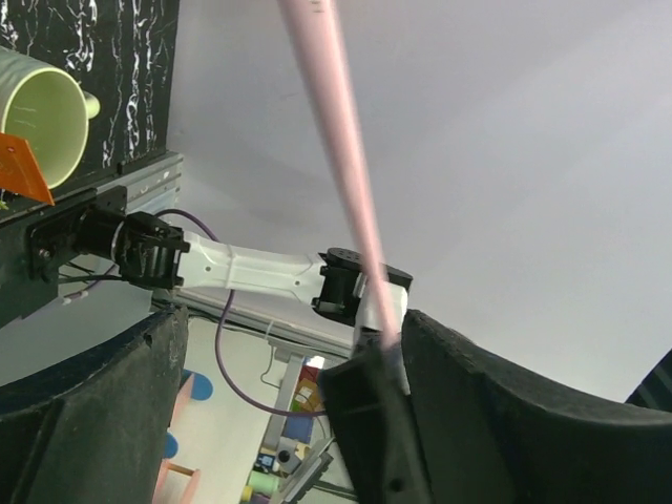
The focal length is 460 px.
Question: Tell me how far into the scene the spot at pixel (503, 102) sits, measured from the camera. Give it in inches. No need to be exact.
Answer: Somewhere near 28 inches.

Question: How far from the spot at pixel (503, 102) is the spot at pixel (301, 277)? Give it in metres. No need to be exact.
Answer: Roughly 0.41 metres.

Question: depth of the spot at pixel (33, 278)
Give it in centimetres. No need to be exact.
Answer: Estimated at 51 centimetres.

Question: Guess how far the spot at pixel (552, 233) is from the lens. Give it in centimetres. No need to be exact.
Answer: It's about 77 centimetres away.

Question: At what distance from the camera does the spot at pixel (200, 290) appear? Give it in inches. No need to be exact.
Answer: Roughly 37 inches from the viewpoint.

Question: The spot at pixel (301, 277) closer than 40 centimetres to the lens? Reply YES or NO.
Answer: NO

